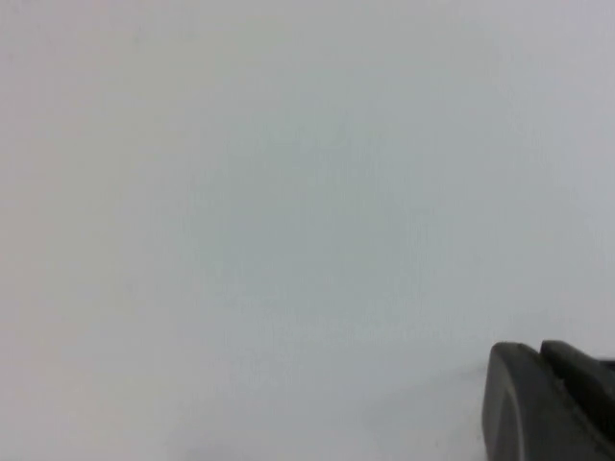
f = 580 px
From the spot at 507,438, how far is the spot at 594,400, in cm?
~1.7 centimeters
How distant is the spot at 544,424 from the spot at 576,444, in cm?
~0.6 centimeters
Does the spot at 544,424 lie beyond 10 centimeters of the camera? Write 1 for yes and 0 for no.
0
Depth check: which is nearer the camera, the spot at 507,438 or the spot at 576,444?
The spot at 576,444
Estimate how far from the lens the spot at 594,400 is. [cm]
~9.1 centimeters
how far away is the spot at 523,394 from the camera in this shot
[cm]
~9.2 centimeters
